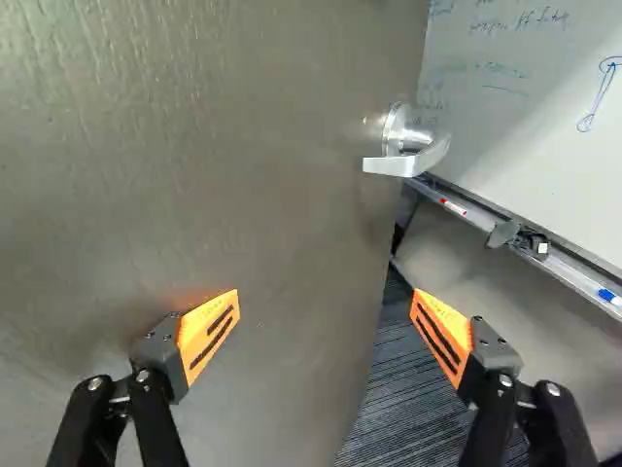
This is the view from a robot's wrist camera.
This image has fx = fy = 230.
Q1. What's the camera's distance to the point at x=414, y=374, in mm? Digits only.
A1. 1023

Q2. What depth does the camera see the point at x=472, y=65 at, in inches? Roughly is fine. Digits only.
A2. 28

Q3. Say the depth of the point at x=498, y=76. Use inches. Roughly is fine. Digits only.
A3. 26

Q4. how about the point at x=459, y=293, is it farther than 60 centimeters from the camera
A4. Yep.

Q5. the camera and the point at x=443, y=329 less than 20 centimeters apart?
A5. Yep.

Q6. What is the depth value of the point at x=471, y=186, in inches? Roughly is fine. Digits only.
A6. 32

